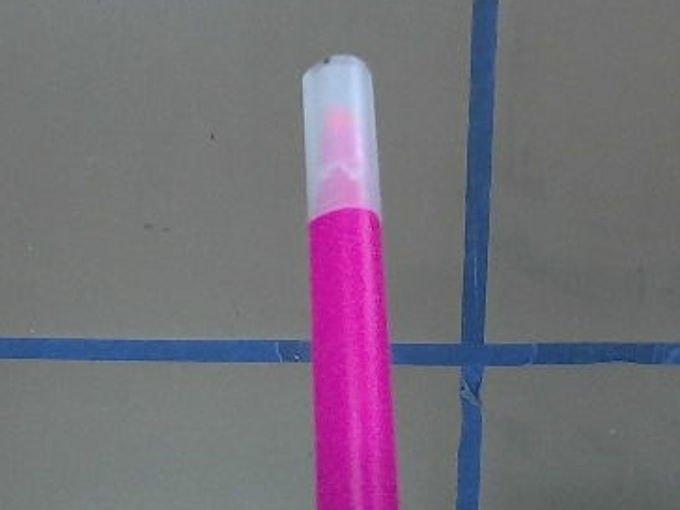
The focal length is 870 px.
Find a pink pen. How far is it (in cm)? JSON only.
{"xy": [354, 393], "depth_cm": 15.7}
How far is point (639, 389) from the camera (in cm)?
37.6
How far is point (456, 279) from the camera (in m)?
0.37
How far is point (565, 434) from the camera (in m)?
0.38
